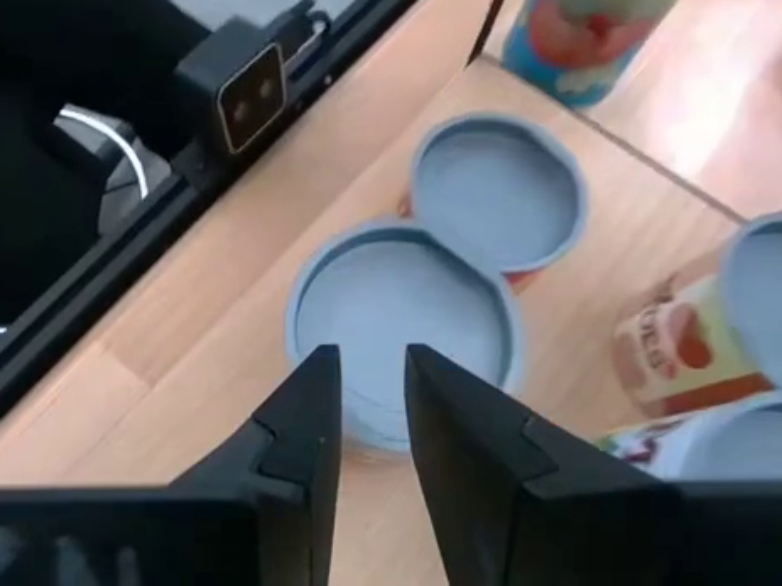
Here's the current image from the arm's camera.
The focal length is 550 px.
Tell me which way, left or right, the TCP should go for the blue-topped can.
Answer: right
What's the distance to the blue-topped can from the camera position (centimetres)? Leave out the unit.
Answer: 25.2
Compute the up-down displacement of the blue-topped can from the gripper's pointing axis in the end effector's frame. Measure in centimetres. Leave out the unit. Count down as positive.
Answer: -8.0
